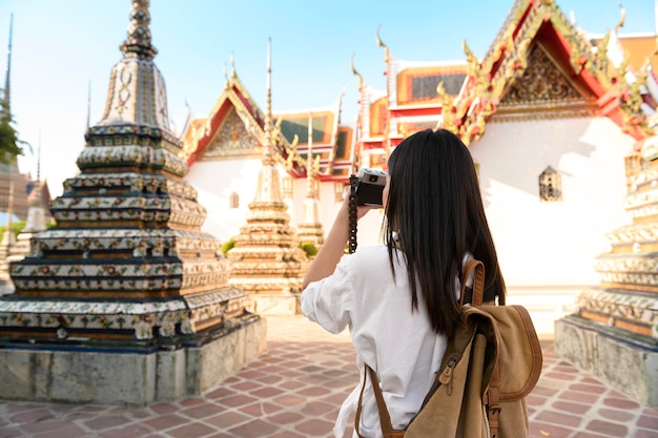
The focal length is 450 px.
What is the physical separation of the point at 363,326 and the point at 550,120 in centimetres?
647

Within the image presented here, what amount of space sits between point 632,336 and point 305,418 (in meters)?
2.43

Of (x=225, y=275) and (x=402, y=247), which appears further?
(x=225, y=275)

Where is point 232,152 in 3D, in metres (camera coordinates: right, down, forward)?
(-3.85, -2.65, 18.02)

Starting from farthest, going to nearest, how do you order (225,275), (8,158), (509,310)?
(225,275)
(8,158)
(509,310)

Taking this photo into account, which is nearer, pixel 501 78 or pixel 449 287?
pixel 449 287

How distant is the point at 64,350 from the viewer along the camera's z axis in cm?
304

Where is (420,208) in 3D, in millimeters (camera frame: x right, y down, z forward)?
(218, -25, 1067)

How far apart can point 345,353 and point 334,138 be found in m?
16.4

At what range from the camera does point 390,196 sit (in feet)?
3.78

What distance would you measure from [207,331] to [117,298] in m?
0.71

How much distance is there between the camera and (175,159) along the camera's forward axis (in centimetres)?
389

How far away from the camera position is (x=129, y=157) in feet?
11.7

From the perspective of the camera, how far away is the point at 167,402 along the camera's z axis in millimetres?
2965

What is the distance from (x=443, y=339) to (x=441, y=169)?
40 cm

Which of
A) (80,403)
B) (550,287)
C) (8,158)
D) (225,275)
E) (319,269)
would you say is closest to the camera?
(319,269)

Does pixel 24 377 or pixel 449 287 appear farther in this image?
pixel 24 377

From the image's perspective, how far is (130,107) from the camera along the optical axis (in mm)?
3723

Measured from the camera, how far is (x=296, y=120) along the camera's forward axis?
21688 millimetres

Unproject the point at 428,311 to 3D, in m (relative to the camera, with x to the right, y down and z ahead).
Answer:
(0.22, 0.21, 1.02)

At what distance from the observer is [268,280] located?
8.36m

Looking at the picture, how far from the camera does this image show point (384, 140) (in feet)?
42.6

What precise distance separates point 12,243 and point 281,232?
444 inches
